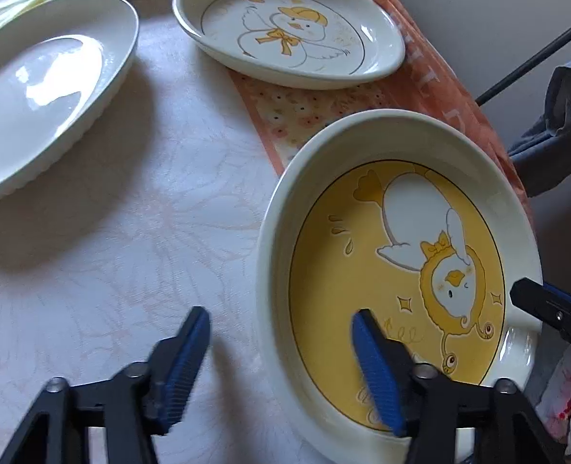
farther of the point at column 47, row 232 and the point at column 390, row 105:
The point at column 390, row 105.
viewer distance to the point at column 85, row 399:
0.06 meters.
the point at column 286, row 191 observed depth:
0.11 meters.
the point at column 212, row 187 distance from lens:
0.14 meters.
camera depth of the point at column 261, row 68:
0.14 meters.
